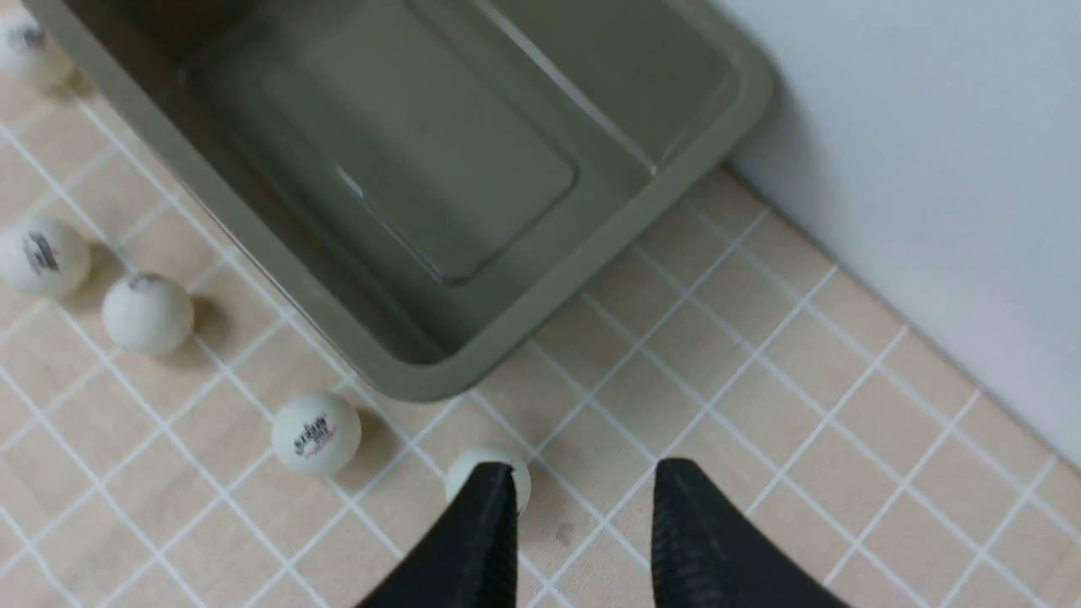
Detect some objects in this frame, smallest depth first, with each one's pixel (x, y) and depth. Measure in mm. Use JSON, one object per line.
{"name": "white ping pong ball", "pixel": [317, 434], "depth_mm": 343}
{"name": "white ping pong ball", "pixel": [148, 313], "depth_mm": 361}
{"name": "white ping pong ball", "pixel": [47, 257], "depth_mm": 368}
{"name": "gray plastic bin", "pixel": [428, 182], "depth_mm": 430}

